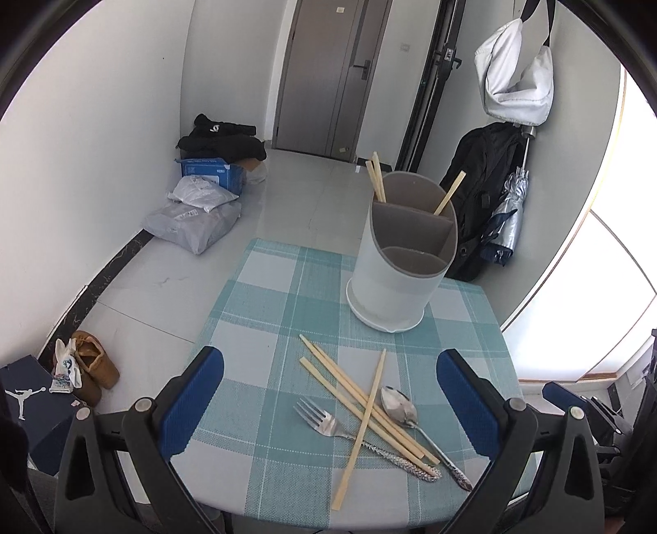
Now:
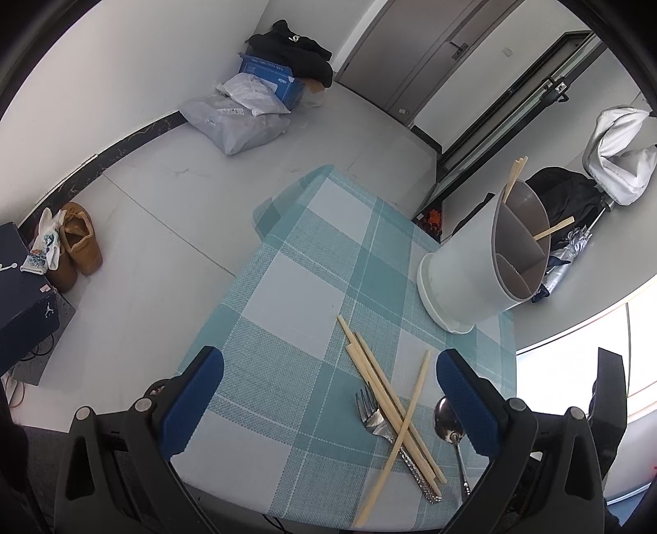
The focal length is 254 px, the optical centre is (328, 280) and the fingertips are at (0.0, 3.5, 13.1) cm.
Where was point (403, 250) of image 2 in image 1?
[331, 281]
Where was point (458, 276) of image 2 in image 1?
[368, 283]
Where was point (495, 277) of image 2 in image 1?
[393, 269]
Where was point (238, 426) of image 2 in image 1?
[209, 445]
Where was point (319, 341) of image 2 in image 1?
[261, 374]
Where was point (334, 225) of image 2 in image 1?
[261, 285]
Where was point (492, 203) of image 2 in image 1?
[368, 207]
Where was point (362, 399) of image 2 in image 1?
[308, 410]
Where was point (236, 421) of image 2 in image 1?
[207, 442]
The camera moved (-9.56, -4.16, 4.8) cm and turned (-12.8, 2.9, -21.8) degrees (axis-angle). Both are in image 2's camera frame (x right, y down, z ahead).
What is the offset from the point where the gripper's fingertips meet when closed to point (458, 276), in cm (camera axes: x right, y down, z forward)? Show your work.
Same point in image 1: (368, 283)
Lens distortion: too large to triangulate
Depth ≈ 23.9 cm
Right of the camera ≈ 13.5 cm
Down from the camera ≈ -0.5 cm
Offset = (right, down, depth) − fingertips = (13.5, -0.5, 23.9) − (0.0, 3.5, 13.1) = (13.5, -4.0, 10.8) cm
Between the fingers? no
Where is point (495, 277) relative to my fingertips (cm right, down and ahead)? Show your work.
Same point in image 1: (393, 269)
Lens distortion: too large to triangulate
Depth ≈ 20.2 cm
Right of the camera ≈ 15.8 cm
Down from the camera ≈ -0.3 cm
Offset = (right, down, depth) − fingertips = (15.8, -0.3, 20.2) − (0.0, 3.5, 13.1) = (15.8, -3.8, 7.1) cm
Between the fingers? no
